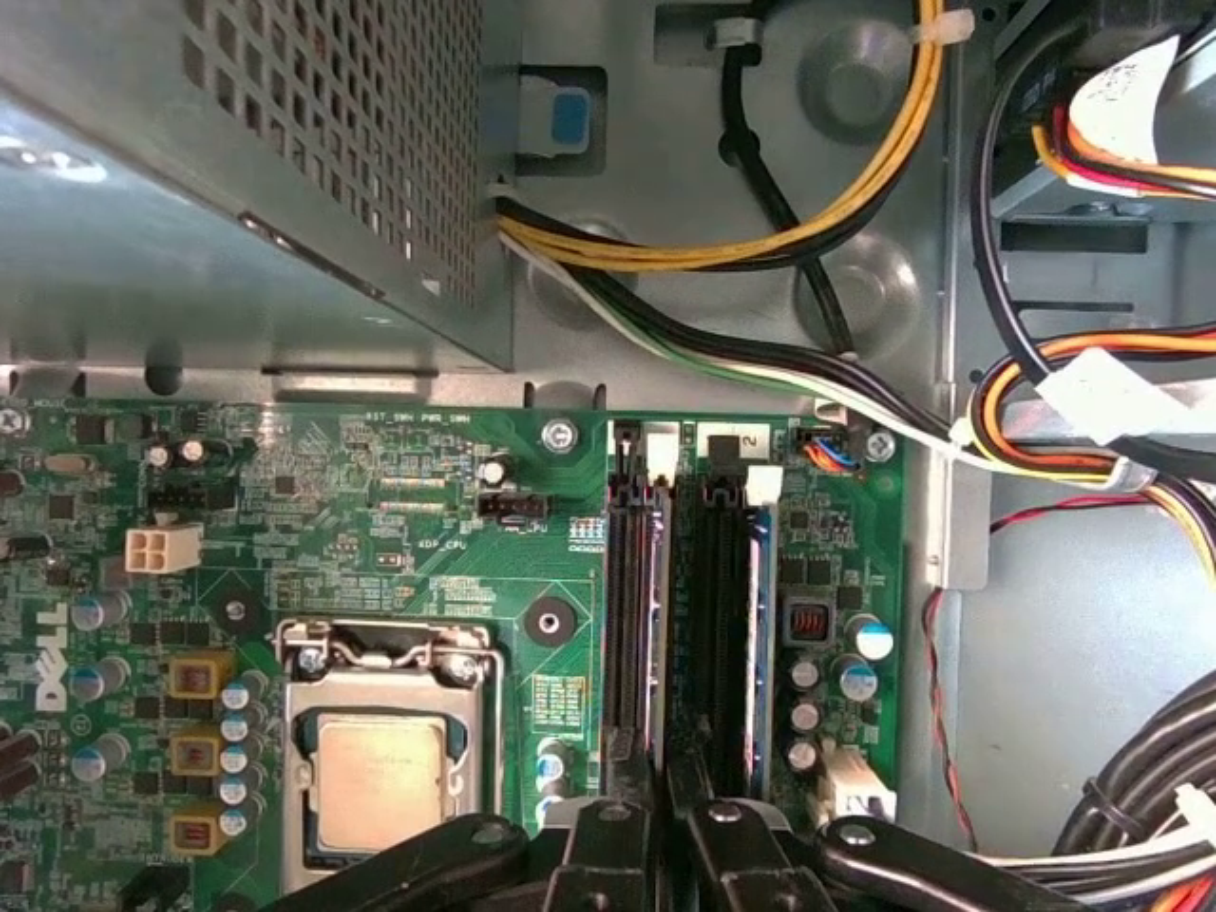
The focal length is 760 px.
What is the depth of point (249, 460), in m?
0.177
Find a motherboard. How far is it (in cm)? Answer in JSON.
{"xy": [306, 635], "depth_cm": 17.3}
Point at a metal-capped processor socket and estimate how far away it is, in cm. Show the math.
Location: (377, 797)
Edges: (314, 782), (443, 785)
Size in the image = √((443 − 314)² + (785 − 782)²) = 129 px
Physical size ≈ 3.0 cm
Depth = focal length × physical size / size in the image = 760 × 3.0 / 129 = 17.7 cm
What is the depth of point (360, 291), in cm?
8.8
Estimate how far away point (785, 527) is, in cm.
16.4
